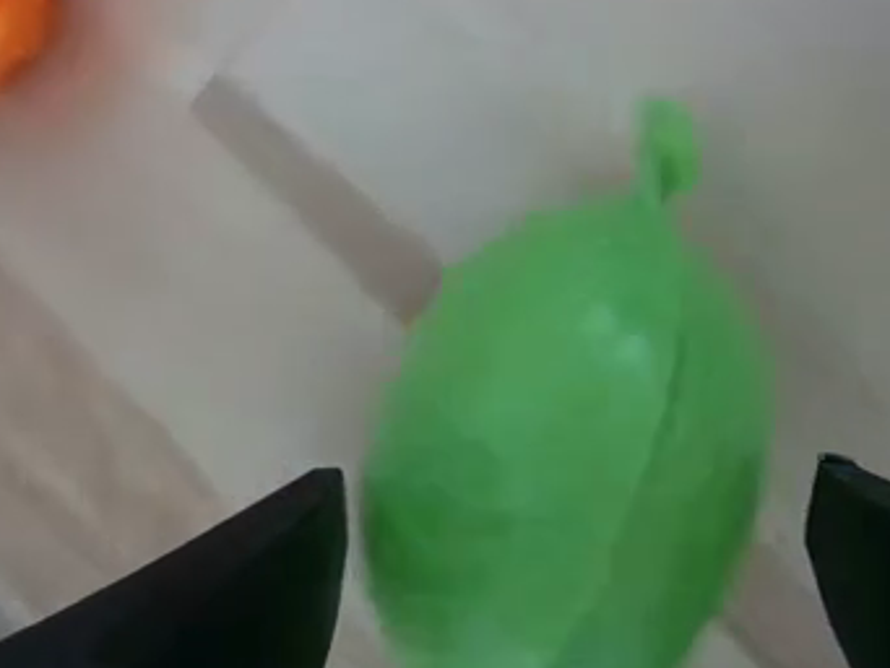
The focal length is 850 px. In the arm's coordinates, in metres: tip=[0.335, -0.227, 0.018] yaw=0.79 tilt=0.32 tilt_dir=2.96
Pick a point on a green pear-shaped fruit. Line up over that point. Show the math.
Green pear-shaped fruit: at (560, 489)
Spot straight below the gripper: (569, 501)
Offset right in the image ≈ 0.001 m
Offset up in the image ≈ 0.005 m
Image right, in the arm's axes = (cos(yaw), sin(yaw)) = (cos(0.79), sin(0.79)) = (0.704, 0.710)
Image up, in the arm's axes = (-sin(yaw), cos(yaw)) = (-0.710, 0.704)
Move = offset right × image right + offset up × image up = 0.001 × (0.704, 0.710) + 0.005 × (-0.710, 0.704) = (-0.003, 0.004) m
New position = tip + move = (0.335, -0.227) + (-0.003, 0.004) = (0.332, -0.223) m
Distance to move = √((-0.003)² + 0.004²) = 0.005 m
Lined up before the move (within 0.02 m)? 0.005 < 0.02, so yes
